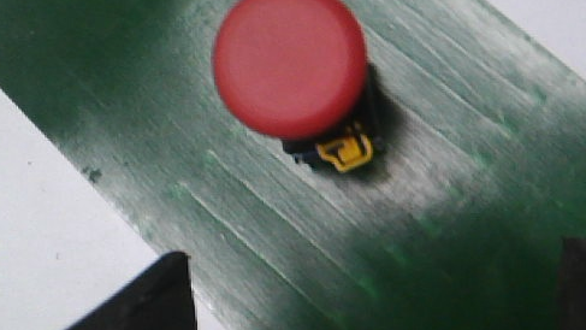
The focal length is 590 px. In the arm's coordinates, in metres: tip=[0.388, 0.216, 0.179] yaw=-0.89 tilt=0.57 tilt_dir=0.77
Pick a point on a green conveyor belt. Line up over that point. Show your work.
Green conveyor belt: at (389, 288)
Spot straight below the gripper: (399, 277)
Error right in the picture ≈ -0.003 m
Error up in the picture ≈ -0.003 m
Picture right, in the arm's axes = (cos(yaw), sin(yaw)) = (cos(-0.89), sin(-0.89)) = (0.629, -0.777)
Picture up, in the arm's axes = (-sin(yaw), cos(yaw)) = (0.777, 0.629)
Move = error right × picture right + error up × picture up = -0.003 × (0.629, -0.777) + (-0.003) × (0.777, 0.629) = (-0.004, 0.000) m
Target = tip + move = (0.388, 0.216) + (-0.004, 0.000) = (0.384, 0.216) m
Distance to move = √((-0.004)² + 0.000²) = 0.004 m
Lined up already (within 0.02 m)? 0.004 < 0.02, so yes
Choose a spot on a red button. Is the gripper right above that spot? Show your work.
Red button: at (290, 49)
Spot straight below the gripper: (399, 277)
Error right in the picture ≈ -0.021 m
Error up in the picture ≈ 0.055 m
Picture right, in the arm's axes = (cos(yaw), sin(yaw)) = (cos(-0.89), sin(-0.89)) = (0.629, -0.777)
Picture up, in the arm's axes = (-sin(yaw), cos(yaw)) = (0.777, 0.629)
Move = error right × picture right + error up × picture up = -0.021 × (0.629, -0.777) + 0.055 × (0.777, 0.629) = (0.030, 0.051) m
Target = tip + move = (0.388, 0.216) + (0.030, 0.051) = (0.418, 0.267) m
Distance to move = √(0.030² + 0.051²) = 0.059 m
Lined up (within 0.02 m)? 0.059 ≥ 0.02, so no
